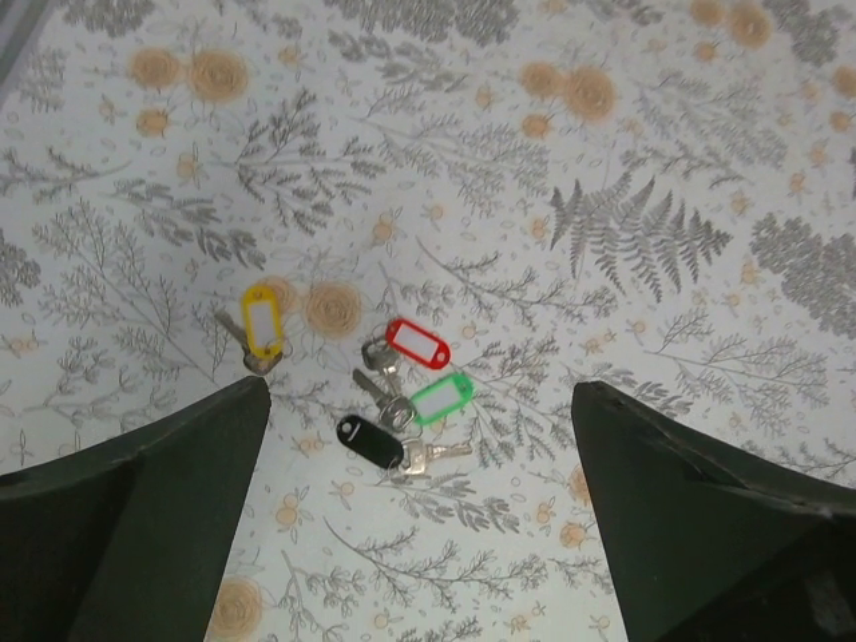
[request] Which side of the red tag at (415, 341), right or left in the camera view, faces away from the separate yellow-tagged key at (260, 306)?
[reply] right
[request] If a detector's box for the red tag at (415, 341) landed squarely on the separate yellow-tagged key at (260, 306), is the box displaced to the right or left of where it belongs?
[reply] left
